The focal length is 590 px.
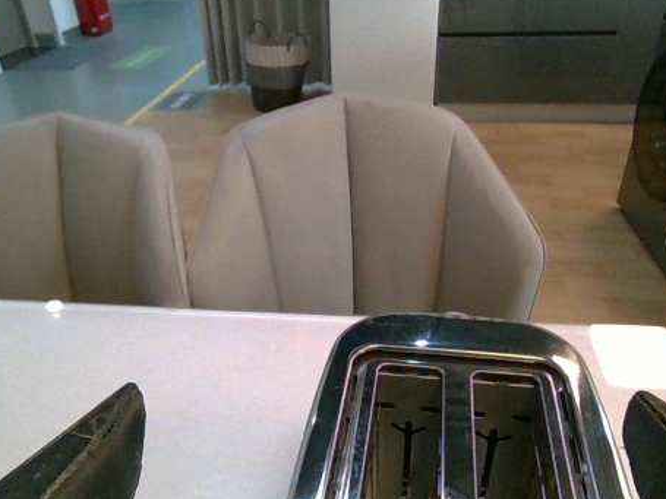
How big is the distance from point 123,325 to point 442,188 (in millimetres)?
482

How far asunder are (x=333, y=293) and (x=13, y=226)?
48.3cm

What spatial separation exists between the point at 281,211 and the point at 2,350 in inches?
15.78

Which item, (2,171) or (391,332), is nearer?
(391,332)

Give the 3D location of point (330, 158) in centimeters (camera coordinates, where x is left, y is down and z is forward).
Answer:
(0.4, -13.3, 86.9)

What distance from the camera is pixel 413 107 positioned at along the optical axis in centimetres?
87.2

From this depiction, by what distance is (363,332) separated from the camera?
0.36 metres

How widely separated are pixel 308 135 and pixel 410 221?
7.82 inches

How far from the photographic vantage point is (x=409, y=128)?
85.9cm

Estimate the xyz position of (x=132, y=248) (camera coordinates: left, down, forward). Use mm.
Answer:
(277, -2, 805)

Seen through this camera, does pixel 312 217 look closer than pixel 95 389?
No

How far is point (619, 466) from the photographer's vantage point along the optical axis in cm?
26.8

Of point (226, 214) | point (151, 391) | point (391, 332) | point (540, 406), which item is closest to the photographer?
point (540, 406)

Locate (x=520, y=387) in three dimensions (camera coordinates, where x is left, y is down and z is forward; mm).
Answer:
(-106, 78, 325)

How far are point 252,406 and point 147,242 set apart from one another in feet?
1.02

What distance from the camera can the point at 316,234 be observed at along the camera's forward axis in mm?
881

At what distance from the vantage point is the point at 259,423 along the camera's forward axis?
1.830 feet

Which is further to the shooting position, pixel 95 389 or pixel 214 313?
pixel 214 313

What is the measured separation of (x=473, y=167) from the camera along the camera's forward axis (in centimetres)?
84.8

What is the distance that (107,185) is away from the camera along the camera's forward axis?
2.682 ft

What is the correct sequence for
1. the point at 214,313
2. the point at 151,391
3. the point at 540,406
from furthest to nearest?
the point at 214,313
the point at 151,391
the point at 540,406

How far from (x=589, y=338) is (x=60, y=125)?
760mm

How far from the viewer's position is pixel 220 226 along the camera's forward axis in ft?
2.63
